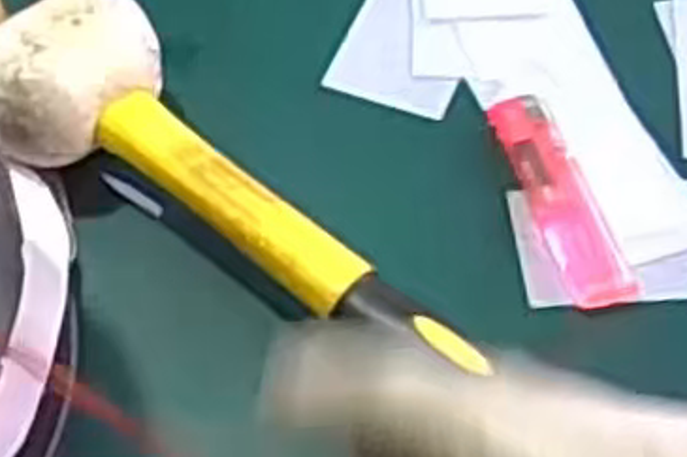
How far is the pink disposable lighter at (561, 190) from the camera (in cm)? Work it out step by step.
Endpoints: (507, 98), (611, 307)
Physical size ≈ 7.4 cm
Size in pixels = sqrt((611 - 507)^2 + (307 - 98)^2) = 233 px
Focal length ≈ 1310 px
Depth = focal length * physical size / size in pixels = 1310 * 7.4 / 233 = 41.6 cm
